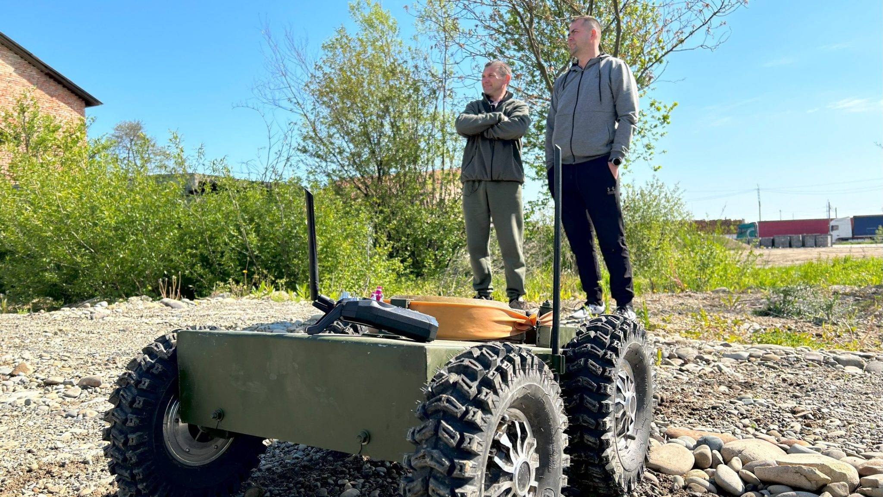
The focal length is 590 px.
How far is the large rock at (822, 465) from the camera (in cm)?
228.3
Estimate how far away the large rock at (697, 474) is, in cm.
241.0
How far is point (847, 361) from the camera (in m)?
4.250
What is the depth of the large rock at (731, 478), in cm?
231.1
